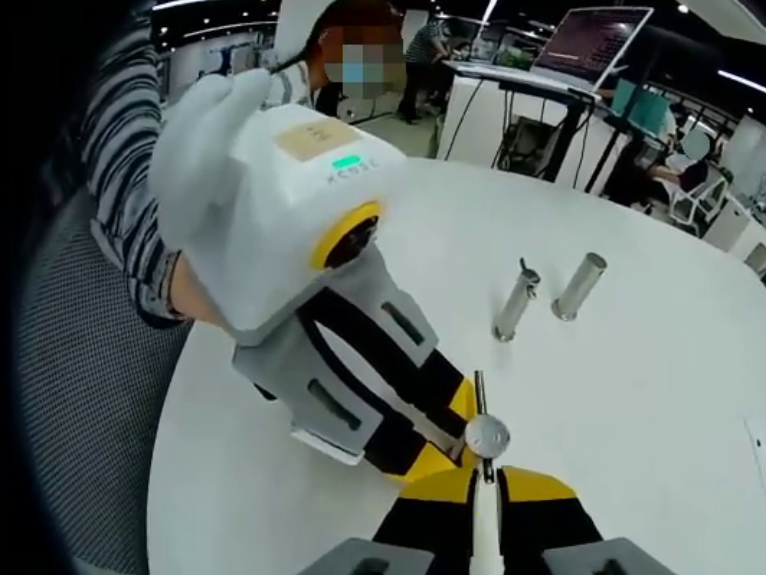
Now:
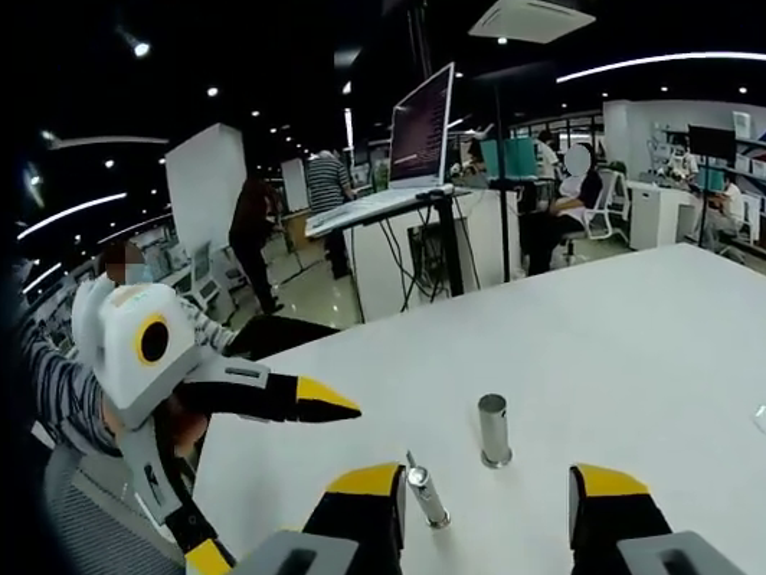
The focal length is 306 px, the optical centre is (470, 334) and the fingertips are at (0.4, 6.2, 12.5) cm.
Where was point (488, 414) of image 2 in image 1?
[591, 266]
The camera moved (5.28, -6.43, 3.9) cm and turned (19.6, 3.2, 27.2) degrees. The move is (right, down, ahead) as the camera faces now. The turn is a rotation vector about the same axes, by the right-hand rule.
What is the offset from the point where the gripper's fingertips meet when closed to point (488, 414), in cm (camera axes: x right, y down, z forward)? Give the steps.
Match in image 1: (591, 266)
Lens distortion: too large to triangulate
Depth ≈ 19.8 cm
Right of the camera ≈ 1.2 cm
Down from the camera ≈ 5.4 cm
Offset = (right, down, depth) − fingertips = (1.2, 5.4, 19.8) − (0.4, 6.2, 12.5) = (0.8, -0.8, 7.3) cm
Between the fingers? no
